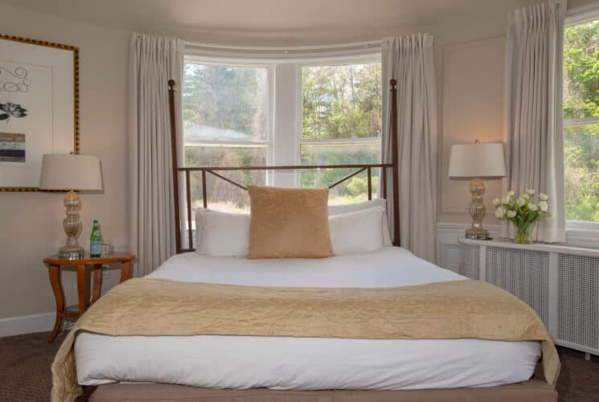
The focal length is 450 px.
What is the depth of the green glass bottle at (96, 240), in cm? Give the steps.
Edge pixels: (96, 220), (95, 257)
Actual size ≈ 25.3 cm
Size in pixels = √((96 − 95)² + (257 − 220)²) = 37 px
Distance from the camera = focal length × actual size ÷ size in pixels = 450 × 25.3 ÷ 37 = 307.7 cm
